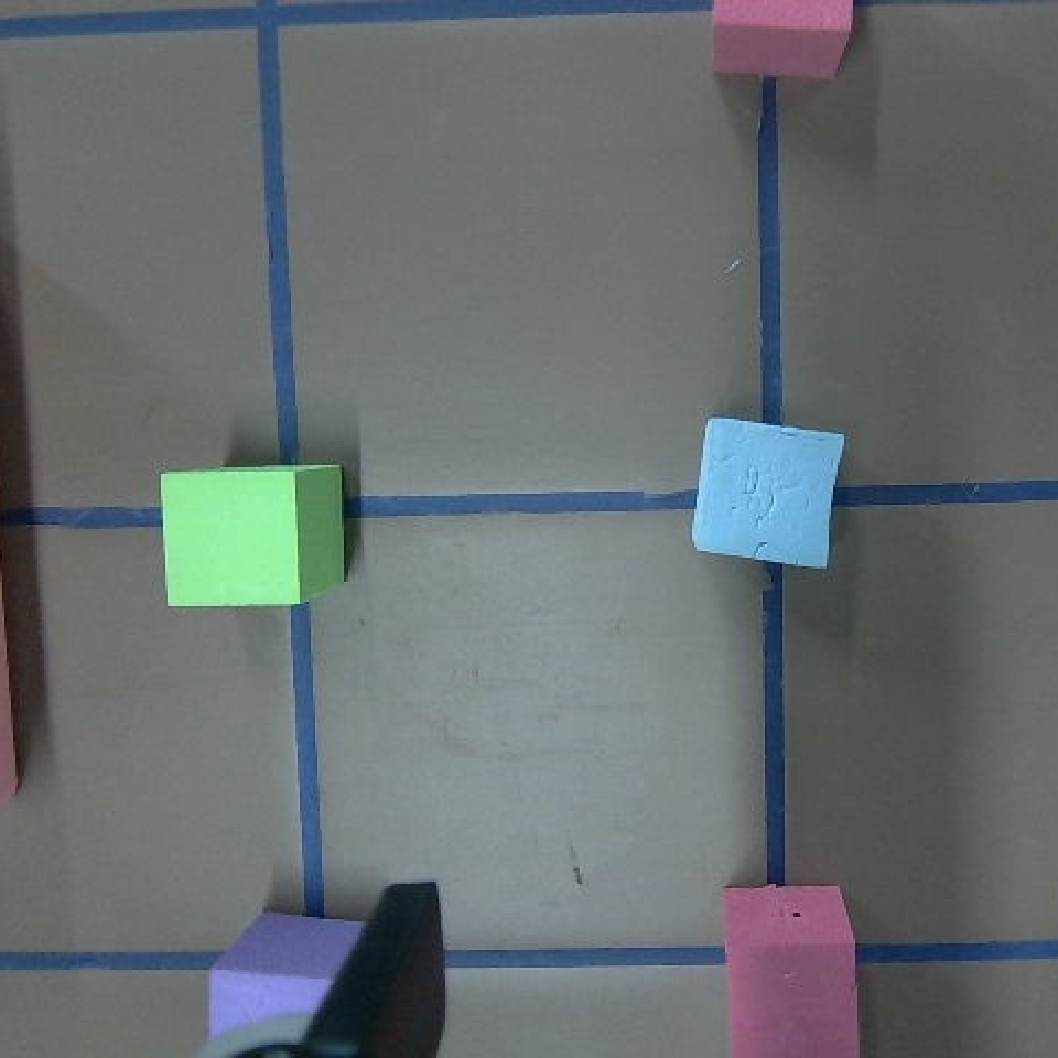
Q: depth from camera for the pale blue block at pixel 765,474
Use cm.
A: Roughly 45 centimetres.
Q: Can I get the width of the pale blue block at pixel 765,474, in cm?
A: I'd say 6 centimetres.
